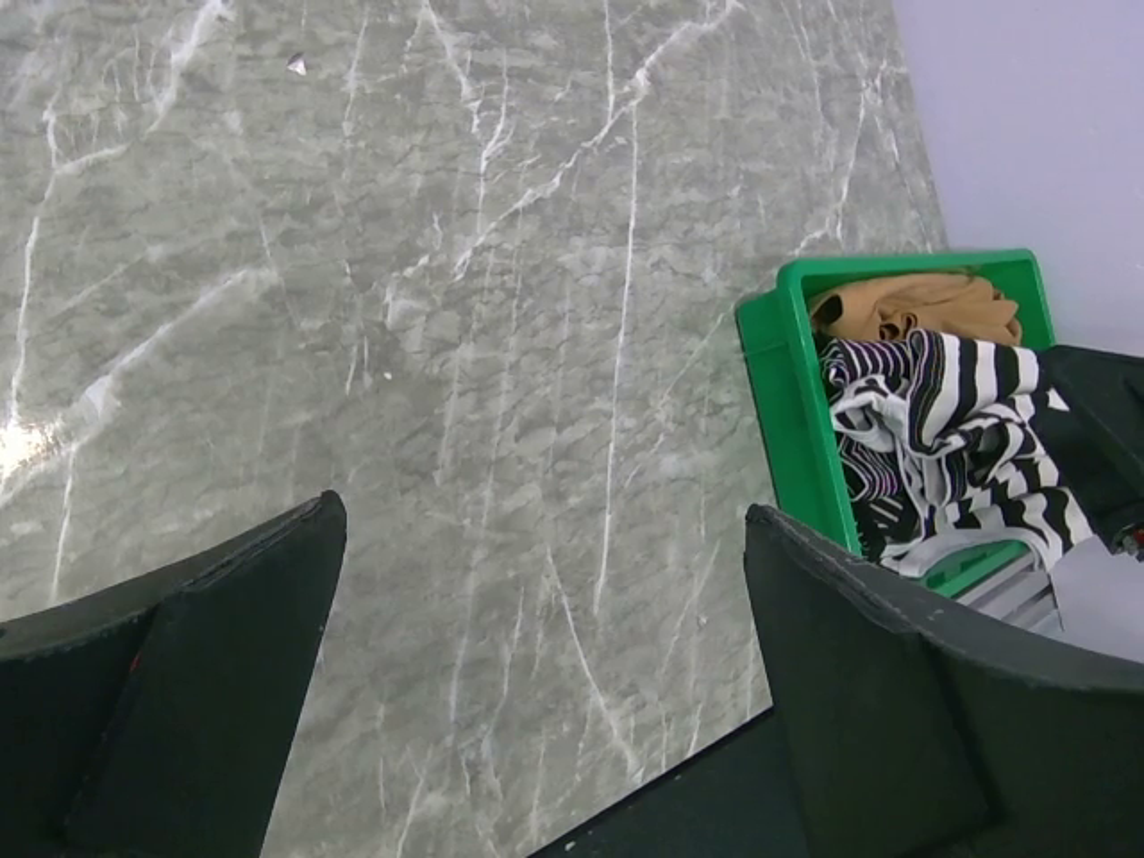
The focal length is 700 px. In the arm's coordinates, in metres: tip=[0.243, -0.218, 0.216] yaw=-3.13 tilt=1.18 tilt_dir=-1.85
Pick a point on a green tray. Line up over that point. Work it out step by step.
Green tray: at (799, 442)
Going straight down, the gripper lands at: (299, 548)
Offset right in the image ≈ 0.299 m
Offset up in the image ≈ 0.079 m
Image right, in the arm's axes = (cos(yaw), sin(yaw)) = (cos(-3.13), sin(-3.13)) = (-1.000, -0.012)
Image up, in the arm's axes = (-sin(yaw), cos(yaw)) = (0.012, -1.000)
Move = offset right × image right + offset up × image up = 0.299 × (-1.000, -0.012) + 0.079 × (0.012, -1.000) = (-0.298, -0.083) m
New position = tip + move = (0.243, -0.218) + (-0.298, -0.083) = (-0.055, -0.301) m
Distance to move = √((-0.298)² + (-0.083)²) = 0.309 m
Lined up already (within 0.02 m)? 0.309 ≥ 0.02, so no
